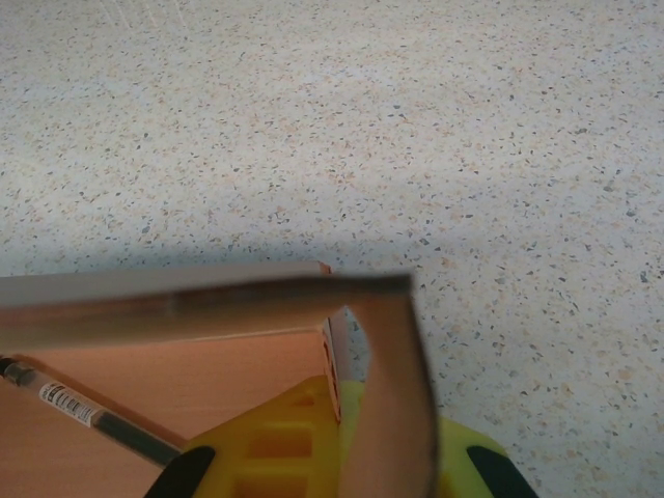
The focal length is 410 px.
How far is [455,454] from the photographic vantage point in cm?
6.1

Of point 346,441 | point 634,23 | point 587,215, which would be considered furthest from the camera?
point 634,23

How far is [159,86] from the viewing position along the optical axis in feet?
1.003

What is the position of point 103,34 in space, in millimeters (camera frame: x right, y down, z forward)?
(-207, -196, 361)

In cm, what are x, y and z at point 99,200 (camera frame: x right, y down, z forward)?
(-14.3, -3.2, 24.7)

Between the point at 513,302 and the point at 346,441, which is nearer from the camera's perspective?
the point at 346,441

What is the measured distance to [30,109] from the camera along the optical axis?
309 millimetres

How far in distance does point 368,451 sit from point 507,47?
1.002 feet

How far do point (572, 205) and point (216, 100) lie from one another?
237mm

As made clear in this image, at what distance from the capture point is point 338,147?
248 mm

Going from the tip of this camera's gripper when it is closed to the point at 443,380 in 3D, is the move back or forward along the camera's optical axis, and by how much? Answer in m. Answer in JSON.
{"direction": "forward", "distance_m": 0.074}

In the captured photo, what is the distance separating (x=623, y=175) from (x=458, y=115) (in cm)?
9.6

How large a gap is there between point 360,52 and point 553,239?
7.73 inches

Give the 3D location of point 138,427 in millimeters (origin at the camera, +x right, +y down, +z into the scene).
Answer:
(-79, 71, 163)

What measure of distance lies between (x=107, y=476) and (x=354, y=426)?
13.7 cm

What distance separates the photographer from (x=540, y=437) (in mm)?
151

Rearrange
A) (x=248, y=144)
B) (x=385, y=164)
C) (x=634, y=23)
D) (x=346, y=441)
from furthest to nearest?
1. (x=634, y=23)
2. (x=248, y=144)
3. (x=385, y=164)
4. (x=346, y=441)

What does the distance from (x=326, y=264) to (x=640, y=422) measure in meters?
0.142

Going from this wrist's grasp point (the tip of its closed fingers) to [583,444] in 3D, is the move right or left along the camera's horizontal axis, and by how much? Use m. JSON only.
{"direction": "right", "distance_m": 0.091}

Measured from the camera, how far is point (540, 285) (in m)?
0.184

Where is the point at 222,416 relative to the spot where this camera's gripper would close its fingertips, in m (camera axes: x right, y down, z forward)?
(-0.047, 0.032, 0.072)

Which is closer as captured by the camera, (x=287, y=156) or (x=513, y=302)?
(x=513, y=302)

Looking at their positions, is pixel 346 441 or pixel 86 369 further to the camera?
pixel 86 369

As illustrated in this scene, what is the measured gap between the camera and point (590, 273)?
0.185 m

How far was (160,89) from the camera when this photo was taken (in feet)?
0.995

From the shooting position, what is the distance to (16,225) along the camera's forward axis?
244mm

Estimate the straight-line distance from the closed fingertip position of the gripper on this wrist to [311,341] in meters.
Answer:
0.083
